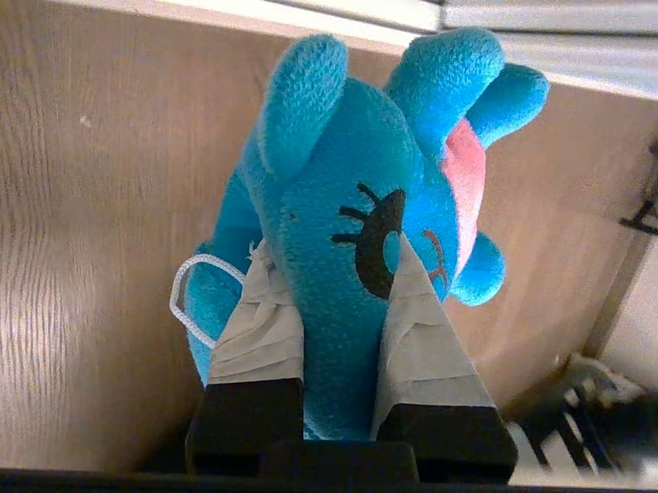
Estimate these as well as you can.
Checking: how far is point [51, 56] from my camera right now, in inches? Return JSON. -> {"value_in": 16.0}
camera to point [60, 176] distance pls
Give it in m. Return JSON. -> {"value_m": 0.444}
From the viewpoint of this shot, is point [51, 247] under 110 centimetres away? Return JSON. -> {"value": true}
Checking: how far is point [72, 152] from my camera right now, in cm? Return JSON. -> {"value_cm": 44.6}
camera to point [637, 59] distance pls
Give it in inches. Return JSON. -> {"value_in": 18.4}
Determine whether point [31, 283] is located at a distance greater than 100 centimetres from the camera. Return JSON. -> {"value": false}
